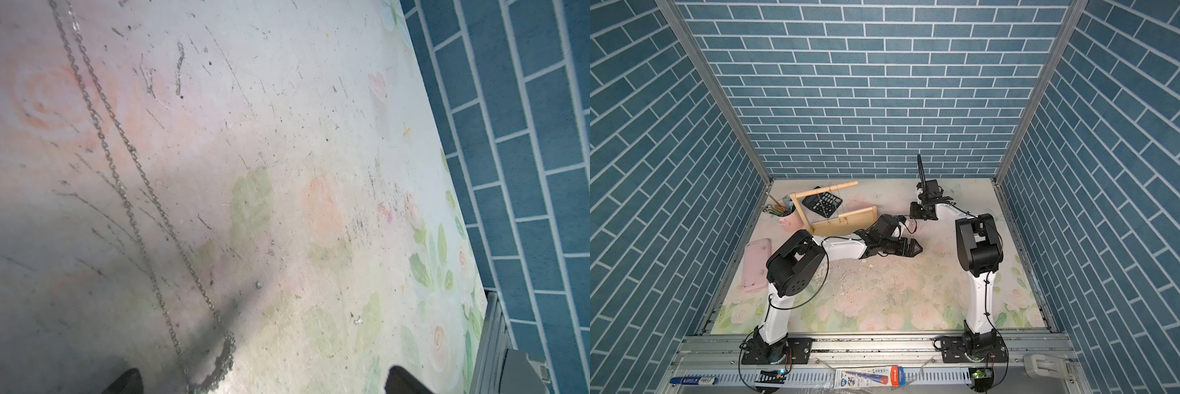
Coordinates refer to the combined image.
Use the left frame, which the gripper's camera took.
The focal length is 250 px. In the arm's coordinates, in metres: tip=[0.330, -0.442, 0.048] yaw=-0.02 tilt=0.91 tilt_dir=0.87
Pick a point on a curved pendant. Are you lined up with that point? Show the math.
Curved pendant: pixel (228, 357)
Going straight down, the gripper lands at: (222, 352)
Offset right in the image: about 0.004 m
Offset up in the image: about -0.003 m
Image right, in the arm's axes = (cos(yaw), sin(yaw)) = (cos(-0.02), sin(-0.02)) = (1.000, -0.020)
Image up, in the arm's axes = (-sin(yaw), cos(yaw)) = (0.020, 1.000)
Move = offset right * image right + offset up * image up = 0.004 * (1.000, -0.020) + (-0.003) * (0.020, 1.000) = (0.004, -0.003) m
Target = tip + move = (0.330, -0.442) + (0.004, -0.003) = (0.334, -0.445) m
Length of the move = sqrt(0.004^2 + (-0.003)^2) = 0.005 m
Lined up (within 0.02 m)? 0.005 < 0.02, so yes
